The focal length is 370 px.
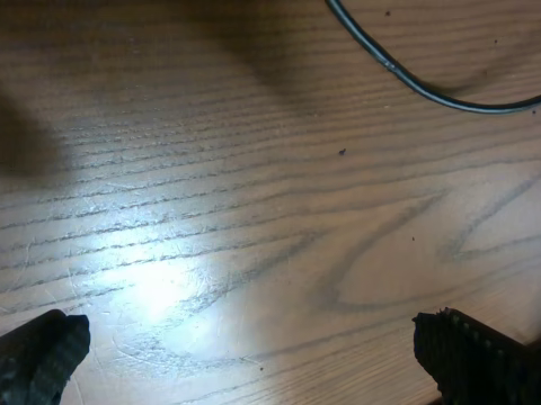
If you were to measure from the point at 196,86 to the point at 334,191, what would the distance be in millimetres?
83

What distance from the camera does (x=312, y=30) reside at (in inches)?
5.65

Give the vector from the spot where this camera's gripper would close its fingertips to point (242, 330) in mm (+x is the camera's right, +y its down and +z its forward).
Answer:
(-9, 32, 93)

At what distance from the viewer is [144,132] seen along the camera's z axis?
130 millimetres

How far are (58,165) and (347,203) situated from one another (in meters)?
0.129

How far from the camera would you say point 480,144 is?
0.213m

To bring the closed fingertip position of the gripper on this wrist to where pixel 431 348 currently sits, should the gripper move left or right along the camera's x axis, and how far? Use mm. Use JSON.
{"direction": "right", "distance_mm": 47}

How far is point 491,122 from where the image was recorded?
0.689 ft

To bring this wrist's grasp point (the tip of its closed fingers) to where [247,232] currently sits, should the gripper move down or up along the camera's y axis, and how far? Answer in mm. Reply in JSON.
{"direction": "up", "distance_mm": 20}

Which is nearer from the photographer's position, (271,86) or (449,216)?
(271,86)

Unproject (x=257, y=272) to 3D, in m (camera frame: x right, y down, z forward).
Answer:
(-0.006, 0.034, 0.178)

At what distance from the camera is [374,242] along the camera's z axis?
20.6cm

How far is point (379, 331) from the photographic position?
23.9 centimetres

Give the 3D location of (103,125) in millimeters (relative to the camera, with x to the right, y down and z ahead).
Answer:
(-58, -27, 123)

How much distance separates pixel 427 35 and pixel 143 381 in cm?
21.0

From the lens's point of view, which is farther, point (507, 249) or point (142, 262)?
point (507, 249)

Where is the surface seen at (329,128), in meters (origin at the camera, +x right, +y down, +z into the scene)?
(0.026, -0.033, 0.164)

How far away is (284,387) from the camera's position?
220 millimetres

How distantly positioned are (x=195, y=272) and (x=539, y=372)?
0.126m

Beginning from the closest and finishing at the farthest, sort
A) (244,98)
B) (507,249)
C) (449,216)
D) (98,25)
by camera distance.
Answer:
(98,25)
(244,98)
(449,216)
(507,249)

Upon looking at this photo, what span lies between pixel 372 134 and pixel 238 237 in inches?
3.16

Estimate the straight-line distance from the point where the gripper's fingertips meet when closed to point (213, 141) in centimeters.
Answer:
7.7

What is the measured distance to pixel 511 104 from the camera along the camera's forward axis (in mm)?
210

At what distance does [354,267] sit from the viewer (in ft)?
0.676

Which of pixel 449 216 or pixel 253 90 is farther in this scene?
pixel 449 216

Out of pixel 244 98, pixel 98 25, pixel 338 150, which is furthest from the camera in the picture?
pixel 338 150

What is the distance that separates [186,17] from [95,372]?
152 mm
